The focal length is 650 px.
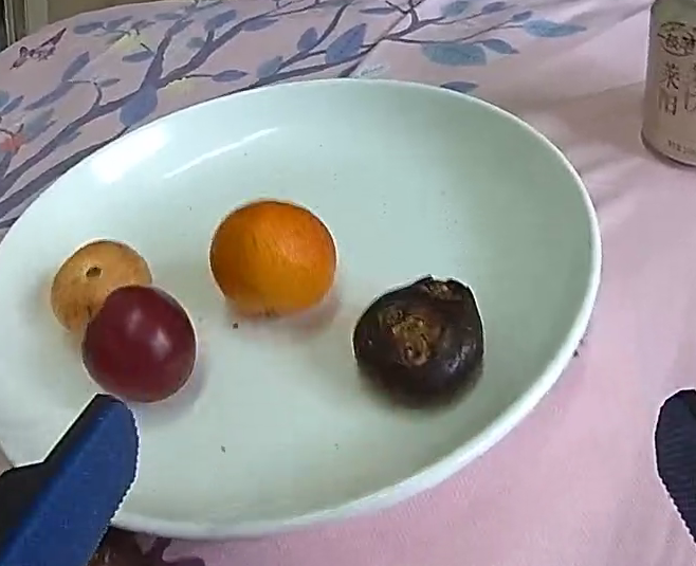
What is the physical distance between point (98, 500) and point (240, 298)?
139mm

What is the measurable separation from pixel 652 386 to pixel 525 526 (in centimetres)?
6.8

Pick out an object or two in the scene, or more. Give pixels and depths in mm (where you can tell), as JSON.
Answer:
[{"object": "pale orange fruit", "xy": [99, 285]}, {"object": "red fruit", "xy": [139, 343], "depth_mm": 209}, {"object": "white plate", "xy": [343, 142], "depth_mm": 327}, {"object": "dark brown fruit", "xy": [419, 340], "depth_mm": 206}]

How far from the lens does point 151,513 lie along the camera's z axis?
0.604 feet

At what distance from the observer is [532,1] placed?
0.458m

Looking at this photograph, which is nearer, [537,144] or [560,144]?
[537,144]

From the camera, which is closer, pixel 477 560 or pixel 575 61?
pixel 477 560

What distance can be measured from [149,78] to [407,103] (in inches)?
9.47

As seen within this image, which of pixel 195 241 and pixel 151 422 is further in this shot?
pixel 195 241

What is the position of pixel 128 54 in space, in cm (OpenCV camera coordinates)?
(-18.7, -18.7, 50.2)

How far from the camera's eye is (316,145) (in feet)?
1.083

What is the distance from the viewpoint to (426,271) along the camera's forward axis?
262 millimetres

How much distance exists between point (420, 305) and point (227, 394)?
0.076 meters

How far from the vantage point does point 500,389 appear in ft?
0.643

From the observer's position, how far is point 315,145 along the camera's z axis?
1.084 feet

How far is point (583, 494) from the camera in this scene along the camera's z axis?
18.5 cm

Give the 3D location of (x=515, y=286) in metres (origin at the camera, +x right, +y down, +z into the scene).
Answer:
(0.062, 0.002, 0.238)

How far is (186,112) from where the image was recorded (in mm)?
338
